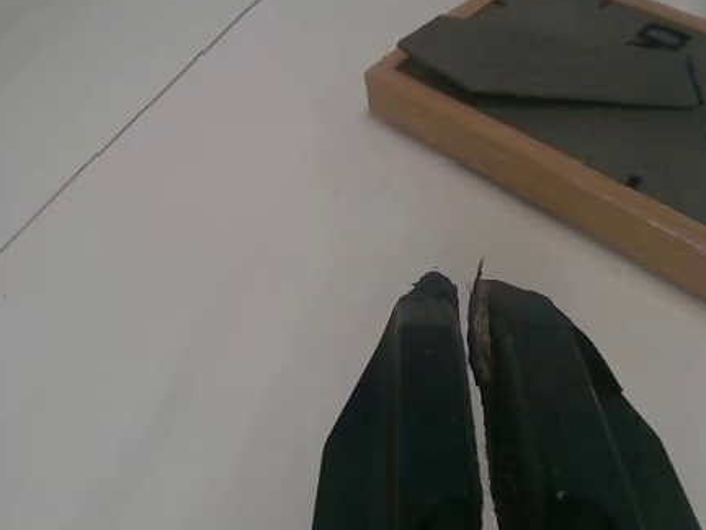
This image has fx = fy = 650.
- Estimate how far from the lens pixel (294, 113) is. No need to be exact.
- 11 inches
- In this picture, how far from the camera is pixel (528, 336)? No need to be exact.
- 3 inches
- Is pixel (352, 241) or pixel (513, 314) the nearer one?
- pixel (513, 314)
